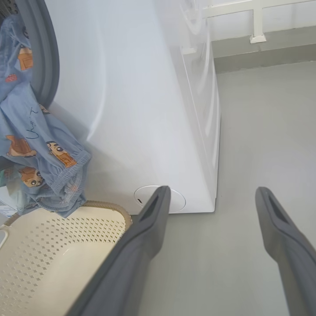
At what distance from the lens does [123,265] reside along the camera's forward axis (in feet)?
0.218

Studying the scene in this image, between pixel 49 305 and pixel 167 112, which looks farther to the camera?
pixel 49 305

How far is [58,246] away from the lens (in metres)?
0.554

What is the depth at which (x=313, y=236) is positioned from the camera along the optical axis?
1.187 feet

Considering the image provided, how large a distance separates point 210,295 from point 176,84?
36.6 cm

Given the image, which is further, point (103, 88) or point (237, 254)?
point (237, 254)

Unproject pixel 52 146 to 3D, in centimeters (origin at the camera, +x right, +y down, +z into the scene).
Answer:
(-15.6, -1.6, 36.5)

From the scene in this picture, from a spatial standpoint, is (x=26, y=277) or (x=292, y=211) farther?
(x=26, y=277)

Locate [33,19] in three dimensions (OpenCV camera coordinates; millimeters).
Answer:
(-139, -157, 284)

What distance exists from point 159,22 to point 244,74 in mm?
834

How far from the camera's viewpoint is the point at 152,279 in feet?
1.422

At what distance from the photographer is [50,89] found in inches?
13.84

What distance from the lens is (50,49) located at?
30.7cm

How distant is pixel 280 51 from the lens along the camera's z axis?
0.861 meters

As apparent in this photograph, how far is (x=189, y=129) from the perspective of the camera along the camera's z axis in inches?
12.51

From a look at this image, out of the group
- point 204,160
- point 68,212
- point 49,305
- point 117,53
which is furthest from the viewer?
point 49,305

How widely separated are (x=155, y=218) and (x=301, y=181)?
0.510 metres

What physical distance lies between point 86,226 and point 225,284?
0.318 meters

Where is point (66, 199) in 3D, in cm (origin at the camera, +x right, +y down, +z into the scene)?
(-15.6, 7.3, 40.8)

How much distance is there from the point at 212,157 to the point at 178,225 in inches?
7.08

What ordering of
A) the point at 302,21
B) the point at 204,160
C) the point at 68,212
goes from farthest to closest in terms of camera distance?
the point at 302,21 > the point at 68,212 > the point at 204,160

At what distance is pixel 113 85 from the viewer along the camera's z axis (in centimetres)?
29.8

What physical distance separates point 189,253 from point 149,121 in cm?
29.2
